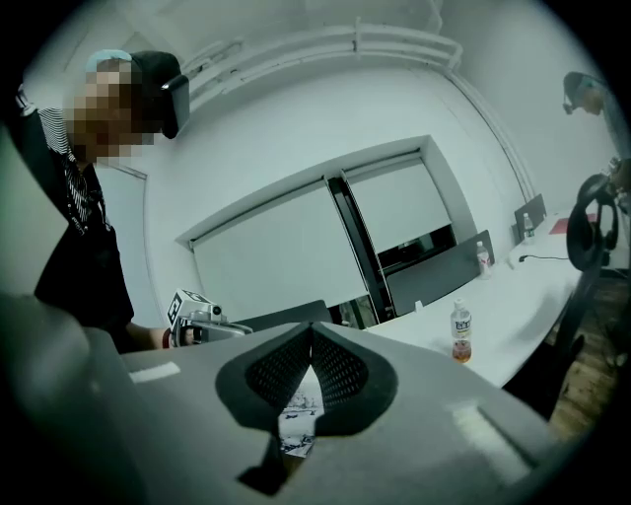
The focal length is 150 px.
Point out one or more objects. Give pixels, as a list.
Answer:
- mat (293, 418)

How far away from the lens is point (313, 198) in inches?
39.56

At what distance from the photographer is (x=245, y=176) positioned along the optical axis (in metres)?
0.923

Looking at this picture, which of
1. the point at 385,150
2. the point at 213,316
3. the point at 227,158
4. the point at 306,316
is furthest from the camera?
the point at 227,158

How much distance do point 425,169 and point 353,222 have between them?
0.771 m

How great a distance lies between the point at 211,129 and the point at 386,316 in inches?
87.21

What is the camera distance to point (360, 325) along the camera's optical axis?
0.964 m

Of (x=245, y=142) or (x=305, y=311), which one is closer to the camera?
(x=305, y=311)

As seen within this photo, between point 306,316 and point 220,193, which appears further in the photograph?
point 220,193

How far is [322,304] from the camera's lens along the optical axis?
0.776 metres

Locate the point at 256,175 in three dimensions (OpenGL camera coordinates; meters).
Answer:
(-0.370, 0.504, -0.909)

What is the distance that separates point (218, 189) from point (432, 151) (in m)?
1.616

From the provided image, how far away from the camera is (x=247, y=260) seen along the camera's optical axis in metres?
1.054

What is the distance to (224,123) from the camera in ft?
3.317

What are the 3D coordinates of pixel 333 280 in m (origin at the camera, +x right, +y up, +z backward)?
(0.141, -0.200, -0.963)

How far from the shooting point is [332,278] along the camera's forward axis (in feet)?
3.166

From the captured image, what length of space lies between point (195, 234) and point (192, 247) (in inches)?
5.98

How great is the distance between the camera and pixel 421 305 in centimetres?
68.2
